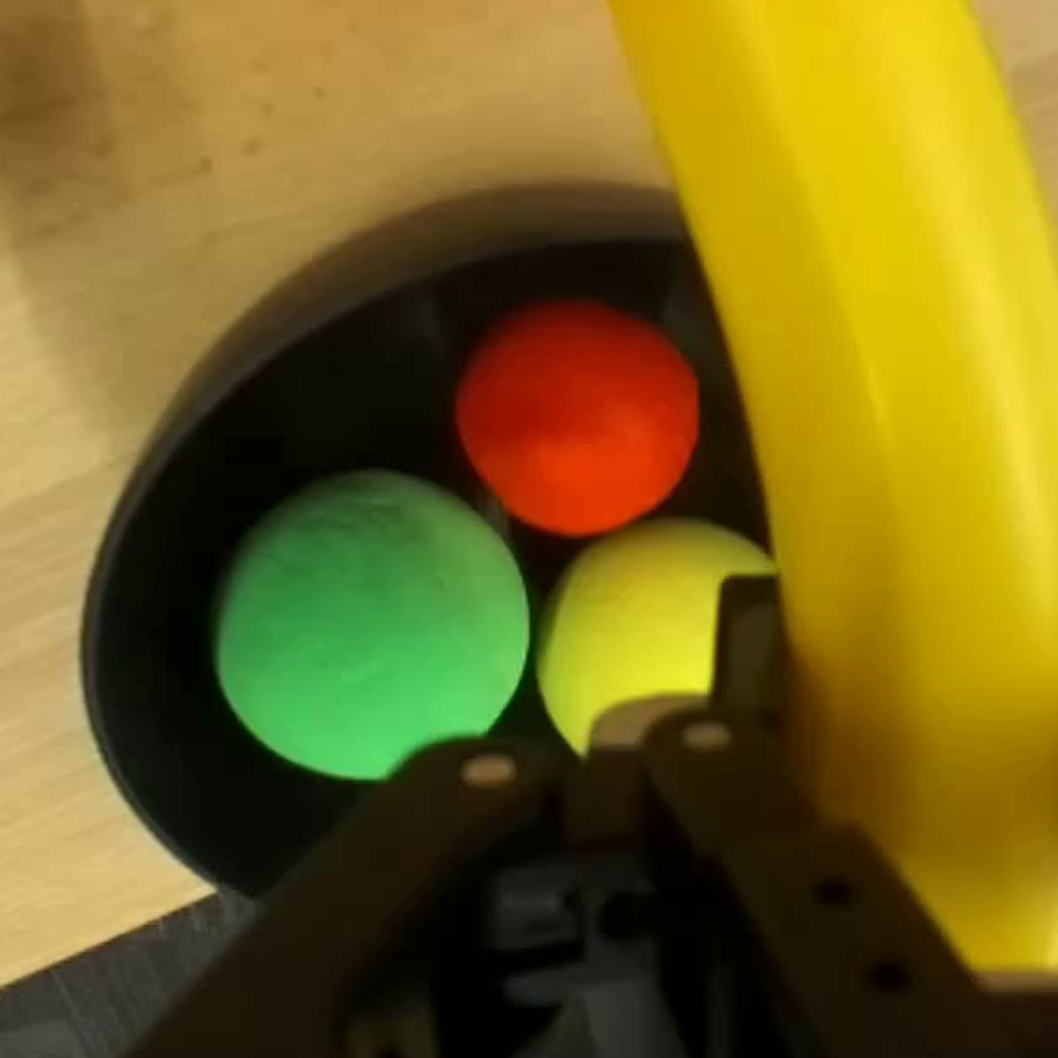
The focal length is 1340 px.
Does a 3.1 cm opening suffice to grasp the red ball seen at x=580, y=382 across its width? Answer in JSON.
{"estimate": false}

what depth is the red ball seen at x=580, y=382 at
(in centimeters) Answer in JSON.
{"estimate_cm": 24}

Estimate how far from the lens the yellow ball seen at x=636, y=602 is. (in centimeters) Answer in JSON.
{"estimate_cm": 26}

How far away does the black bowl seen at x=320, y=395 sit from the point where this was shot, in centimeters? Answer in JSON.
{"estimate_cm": 26}

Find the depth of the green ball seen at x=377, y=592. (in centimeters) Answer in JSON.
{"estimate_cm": 24}

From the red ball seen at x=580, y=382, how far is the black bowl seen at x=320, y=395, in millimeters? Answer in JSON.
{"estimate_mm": 56}

